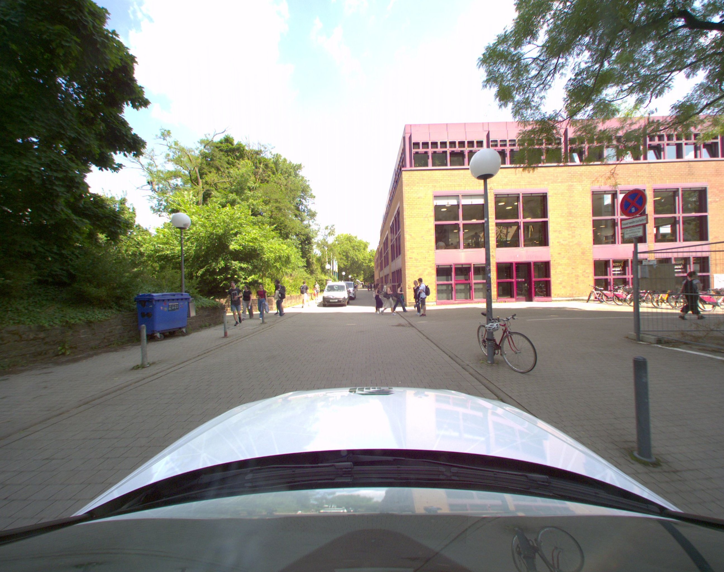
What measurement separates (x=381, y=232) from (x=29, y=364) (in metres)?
44.2

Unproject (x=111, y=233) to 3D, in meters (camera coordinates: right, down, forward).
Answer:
(-8.20, -1.63, 8.70)

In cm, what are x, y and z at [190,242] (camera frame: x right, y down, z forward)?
(-1029, -239, 1578)

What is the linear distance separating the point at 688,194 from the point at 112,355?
33651 millimetres

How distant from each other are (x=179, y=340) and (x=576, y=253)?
73.4 ft

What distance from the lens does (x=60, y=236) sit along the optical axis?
652 centimetres

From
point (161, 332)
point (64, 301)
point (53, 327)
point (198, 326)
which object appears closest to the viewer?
point (53, 327)

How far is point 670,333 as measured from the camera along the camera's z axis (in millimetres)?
6480

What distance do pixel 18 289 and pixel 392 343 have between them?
8825 millimetres

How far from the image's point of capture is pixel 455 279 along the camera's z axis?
18.4 meters

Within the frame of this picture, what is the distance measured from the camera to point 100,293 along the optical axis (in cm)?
703

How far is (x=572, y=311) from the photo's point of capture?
487 inches

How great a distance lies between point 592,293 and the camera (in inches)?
668

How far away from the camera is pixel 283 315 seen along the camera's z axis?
13.7 m

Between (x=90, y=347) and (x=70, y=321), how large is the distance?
75cm

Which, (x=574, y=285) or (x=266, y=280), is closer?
(x=266, y=280)

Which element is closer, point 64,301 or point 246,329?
point 64,301

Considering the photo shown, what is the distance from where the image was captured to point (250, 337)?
8024mm

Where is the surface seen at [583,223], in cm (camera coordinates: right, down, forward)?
(1462, -402, 1827)

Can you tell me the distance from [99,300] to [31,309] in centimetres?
130

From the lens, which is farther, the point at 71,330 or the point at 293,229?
the point at 293,229

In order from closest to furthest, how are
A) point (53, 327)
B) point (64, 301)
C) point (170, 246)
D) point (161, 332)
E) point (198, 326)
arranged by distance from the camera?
point (53, 327) → point (64, 301) → point (161, 332) → point (198, 326) → point (170, 246)

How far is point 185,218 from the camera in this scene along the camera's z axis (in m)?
8.99
